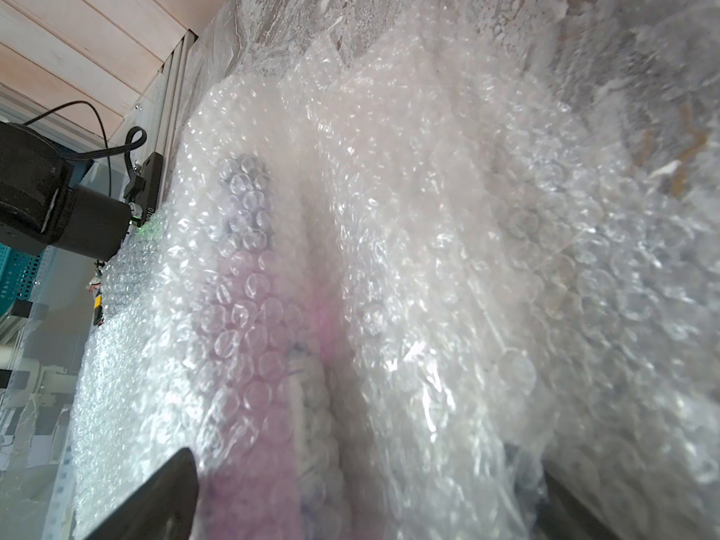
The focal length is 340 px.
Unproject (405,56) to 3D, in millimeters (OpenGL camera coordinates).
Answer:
(23, 105, -181)

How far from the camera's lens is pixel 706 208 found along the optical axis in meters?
0.093

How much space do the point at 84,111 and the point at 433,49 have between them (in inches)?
26.56

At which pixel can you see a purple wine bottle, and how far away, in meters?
[253, 341], 0.116 meters

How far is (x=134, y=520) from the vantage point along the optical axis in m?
0.067

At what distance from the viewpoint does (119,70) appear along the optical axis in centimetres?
53.4

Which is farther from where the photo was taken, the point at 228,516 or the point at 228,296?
the point at 228,296

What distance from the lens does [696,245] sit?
0.092 m

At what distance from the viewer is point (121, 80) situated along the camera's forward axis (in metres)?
0.546

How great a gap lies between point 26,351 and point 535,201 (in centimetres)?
79.5

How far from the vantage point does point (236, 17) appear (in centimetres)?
37.5

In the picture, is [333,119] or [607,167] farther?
[333,119]

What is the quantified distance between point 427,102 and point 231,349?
134 millimetres

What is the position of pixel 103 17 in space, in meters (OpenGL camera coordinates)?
(-0.361, 0.330, -0.469)

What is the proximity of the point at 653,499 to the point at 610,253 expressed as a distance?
0.060 metres

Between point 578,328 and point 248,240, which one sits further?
point 248,240

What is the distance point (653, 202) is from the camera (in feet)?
0.329

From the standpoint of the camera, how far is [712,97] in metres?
0.099
